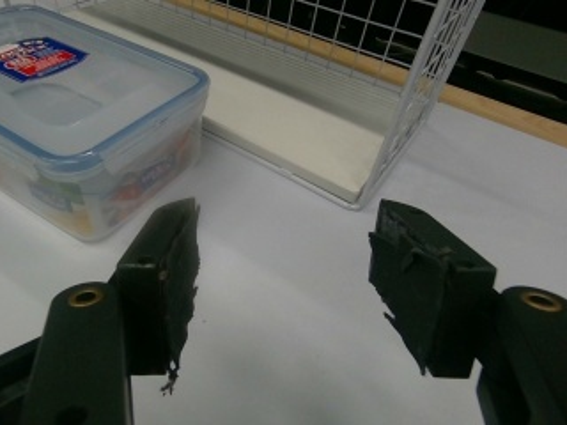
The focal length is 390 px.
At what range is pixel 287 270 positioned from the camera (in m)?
0.233

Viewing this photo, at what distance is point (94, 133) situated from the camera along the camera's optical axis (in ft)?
0.630

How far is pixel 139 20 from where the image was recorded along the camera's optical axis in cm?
41.9

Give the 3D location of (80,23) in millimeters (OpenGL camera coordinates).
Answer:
(-150, 140, -270)

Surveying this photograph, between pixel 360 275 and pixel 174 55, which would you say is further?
pixel 174 55

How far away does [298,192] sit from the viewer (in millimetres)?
281

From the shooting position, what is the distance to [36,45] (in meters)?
0.239

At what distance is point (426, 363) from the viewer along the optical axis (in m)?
0.081

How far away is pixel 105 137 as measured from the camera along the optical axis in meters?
0.191

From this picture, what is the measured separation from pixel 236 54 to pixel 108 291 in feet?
1.199

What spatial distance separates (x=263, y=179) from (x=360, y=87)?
15.2cm

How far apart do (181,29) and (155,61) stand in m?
0.201

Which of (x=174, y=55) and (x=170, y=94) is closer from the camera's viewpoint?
(x=170, y=94)

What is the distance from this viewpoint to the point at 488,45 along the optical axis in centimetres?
153.2

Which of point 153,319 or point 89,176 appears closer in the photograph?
point 153,319

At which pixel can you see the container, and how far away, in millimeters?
[39, 98], 202 millimeters

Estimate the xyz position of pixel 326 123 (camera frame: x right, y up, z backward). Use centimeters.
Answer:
(3.5, 7.3, -32.1)

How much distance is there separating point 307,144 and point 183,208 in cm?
21.8
